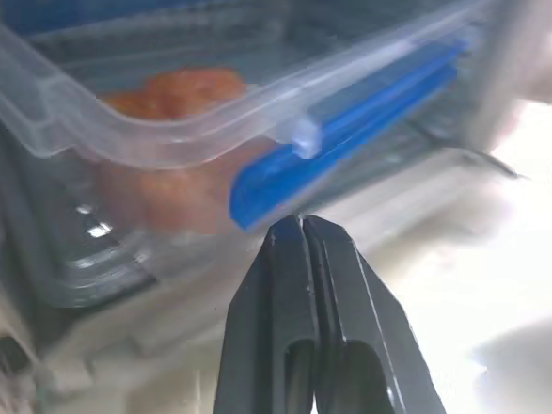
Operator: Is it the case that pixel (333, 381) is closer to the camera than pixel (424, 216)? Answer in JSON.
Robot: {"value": true}
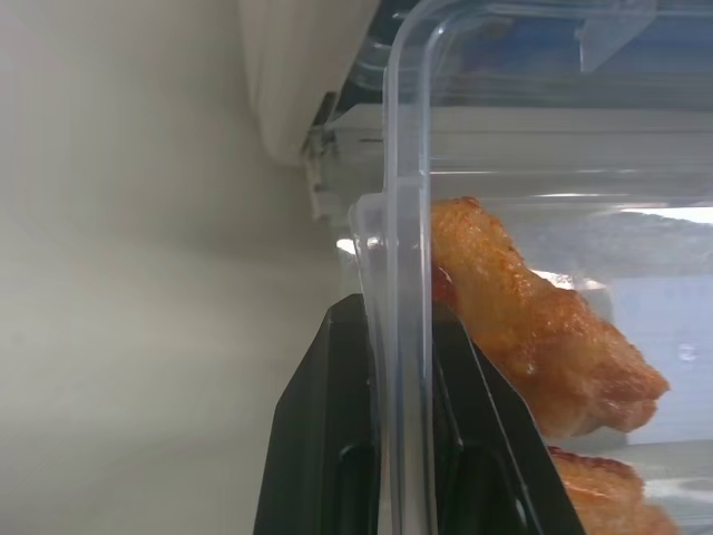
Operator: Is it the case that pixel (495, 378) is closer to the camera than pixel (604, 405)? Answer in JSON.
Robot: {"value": true}
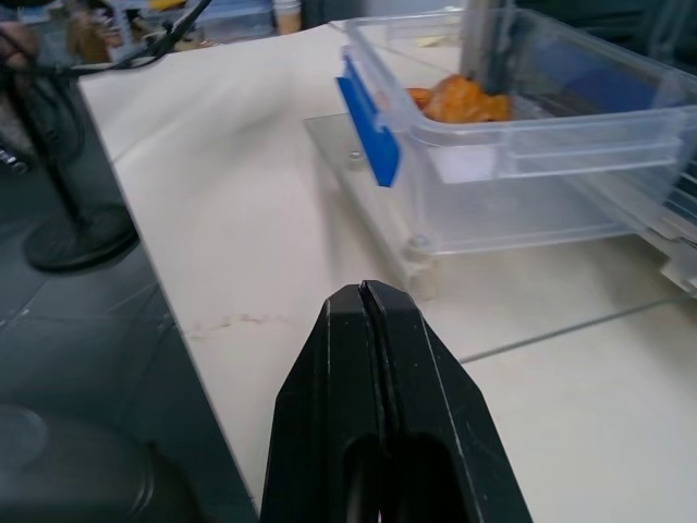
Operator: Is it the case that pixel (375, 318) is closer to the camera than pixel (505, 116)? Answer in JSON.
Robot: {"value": true}
